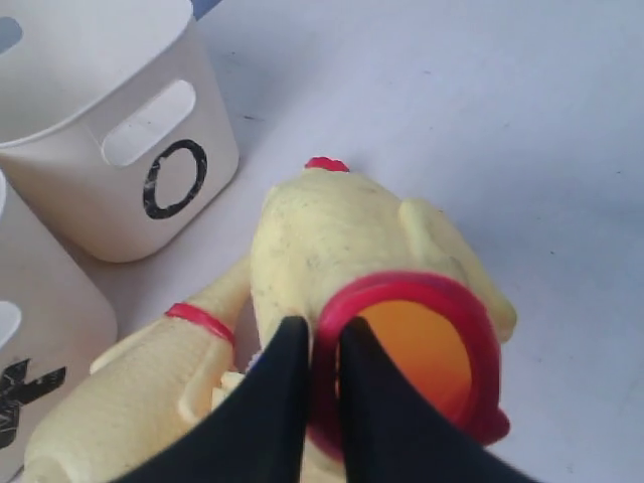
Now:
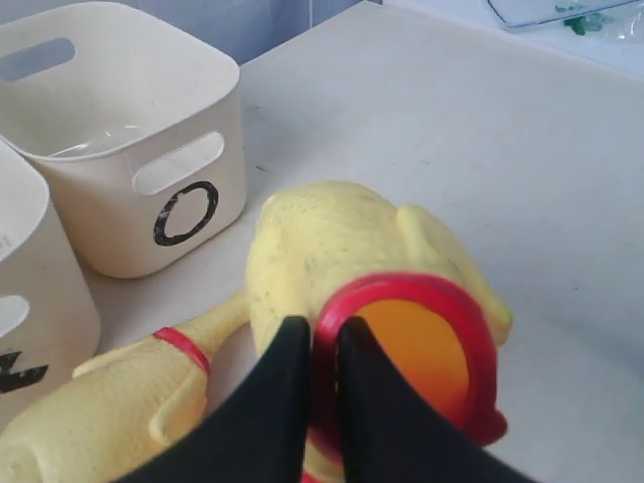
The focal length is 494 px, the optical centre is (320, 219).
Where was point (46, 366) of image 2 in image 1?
[64, 368]
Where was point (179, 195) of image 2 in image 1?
[160, 160]
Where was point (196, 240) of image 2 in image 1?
[195, 207]
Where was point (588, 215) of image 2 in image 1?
[614, 88]
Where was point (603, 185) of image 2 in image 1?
[625, 51]
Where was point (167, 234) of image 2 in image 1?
[160, 206]
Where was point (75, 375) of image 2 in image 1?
[93, 372]
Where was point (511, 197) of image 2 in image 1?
[526, 87]
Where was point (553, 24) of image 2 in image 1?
out of view
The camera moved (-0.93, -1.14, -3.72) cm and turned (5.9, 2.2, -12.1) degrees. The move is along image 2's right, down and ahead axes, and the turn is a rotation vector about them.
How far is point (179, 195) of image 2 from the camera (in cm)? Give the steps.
In image 1: (160, 160)
Lens distortion: small
Without the rotation = (160, 160) rotated by (-5.9, -2.2, 12.1) degrees = (151, 176)
Shift in x = 151 - 179 = -28 px
Pixels from centre = 151 - 320 = -169 px
Depth = (focal length * move right - pixels from centre * move ahead) / shift = (494 * (-0.93) - (-169) * (-3.72)) / (-28) = (-459.42 - 628.68) / (-28) = -1088.1 / (-28) = 38.9 cm
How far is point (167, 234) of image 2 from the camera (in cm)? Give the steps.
In image 1: (160, 206)
Lens distortion: small
Without the rotation = (160, 206) rotated by (-5.9, -2.2, 12.1) degrees = (140, 221)
Shift in x = 140 - 167 = -27 px
Pixels from centre = 140 - 320 = -180 px
Depth = (focal length * move right - pixels from centre * move ahead) / shift = (494 * (-0.93) - (-180) * (-3.72)) / (-27) = (-459.42 - 669.6) / (-27) = -1129.02 / (-27) = 41.8 cm
